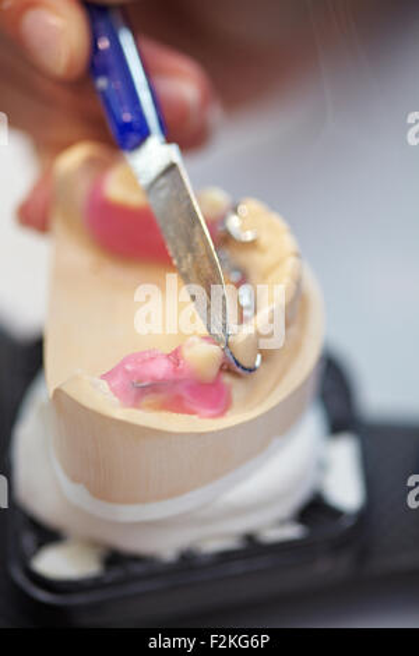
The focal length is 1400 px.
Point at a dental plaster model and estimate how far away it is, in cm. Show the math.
Position in the image: (175, 392)
Edge pixels: (111, 152), (150, 549)
Span in pixels = √((150 − 111)² + (549 − 152)²) = 399 px
Physical span ≈ 8.0 cm
Distance from the camera = focal length × physical span ÷ span in pixels = 1400 × 8.0 ÷ 399 = 28.1 cm
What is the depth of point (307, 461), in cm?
30.4
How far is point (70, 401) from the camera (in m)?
0.263
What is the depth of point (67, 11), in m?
0.297
